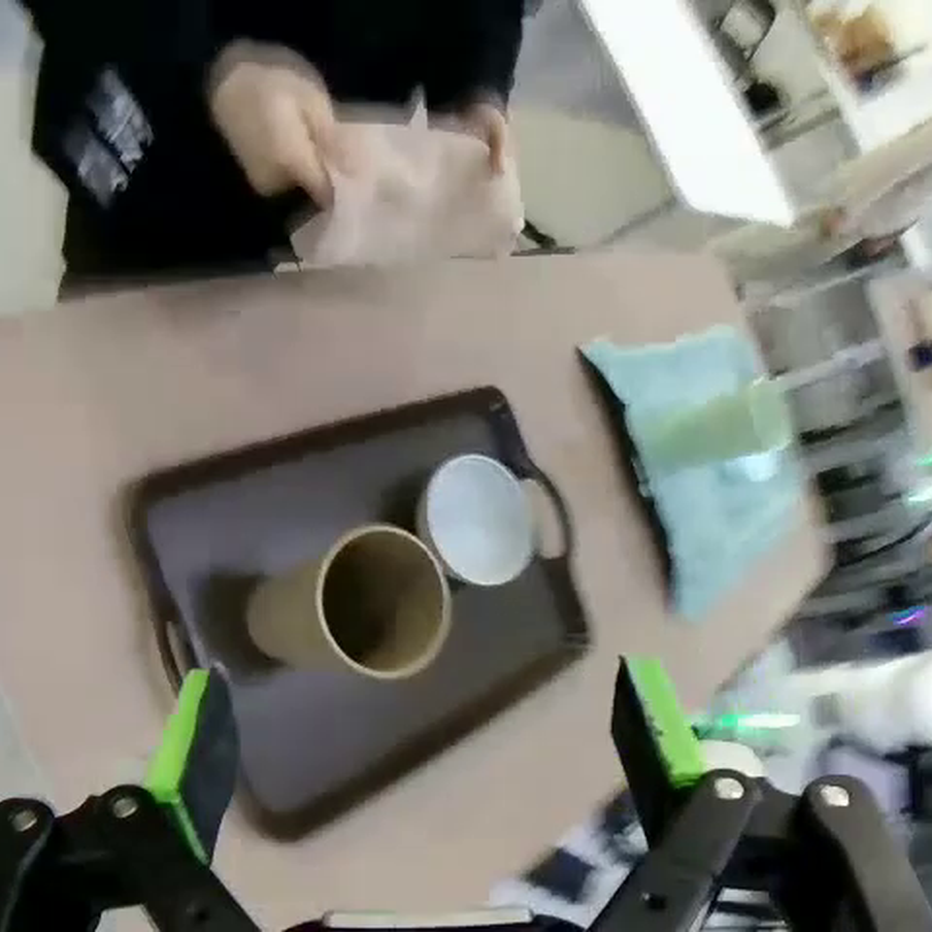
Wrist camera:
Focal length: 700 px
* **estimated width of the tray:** 291 mm
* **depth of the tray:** 512 mm
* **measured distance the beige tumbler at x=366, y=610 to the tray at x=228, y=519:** 131 mm
